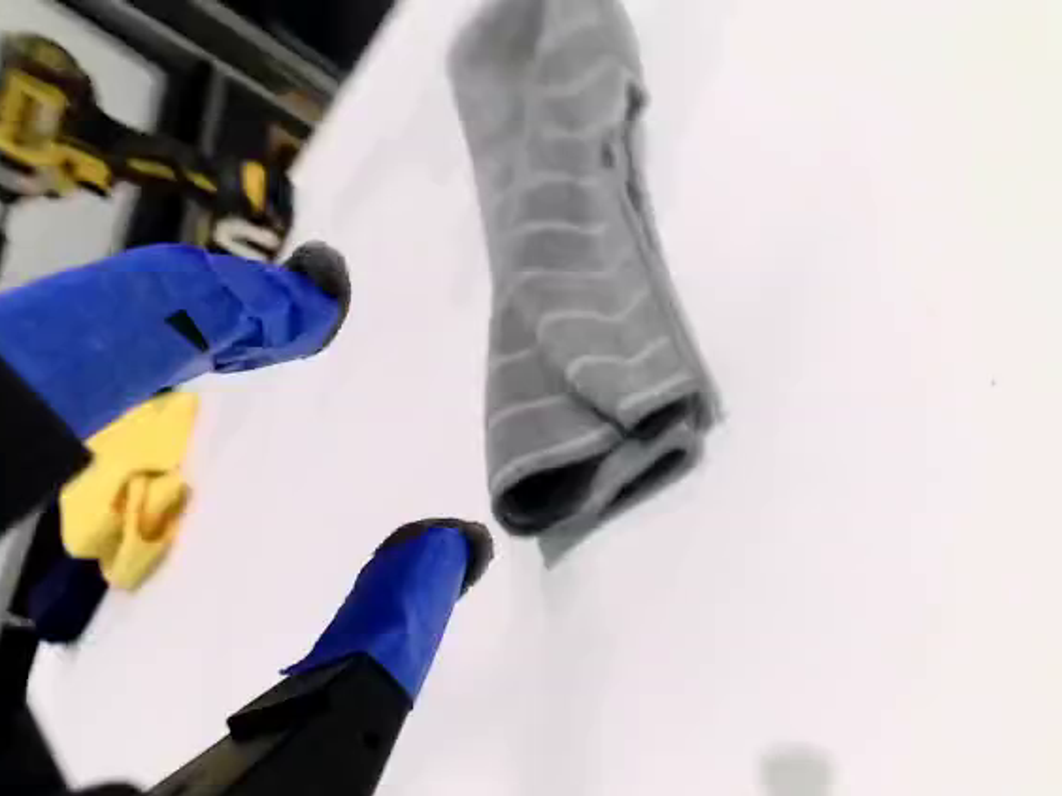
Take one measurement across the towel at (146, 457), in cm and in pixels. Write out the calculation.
Real size ~ 11.2 cm
Opposite edges: (94, 559), (180, 393)
Apparent size = sqrt((180 - 94)**2 + (559 - 393)**2) = 187 px
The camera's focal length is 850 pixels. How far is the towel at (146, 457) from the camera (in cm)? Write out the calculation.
Depth = focal length * real size / apparent size = 850 * 11.2 / 187 = 50.9 cm
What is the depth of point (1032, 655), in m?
0.171
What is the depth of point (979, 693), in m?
0.175
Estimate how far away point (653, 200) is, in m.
0.292
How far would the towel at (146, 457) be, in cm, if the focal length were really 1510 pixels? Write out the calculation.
Depth = focal length * real size / apparent size = 1510 * 11.2 / 187 = 90.4 cm
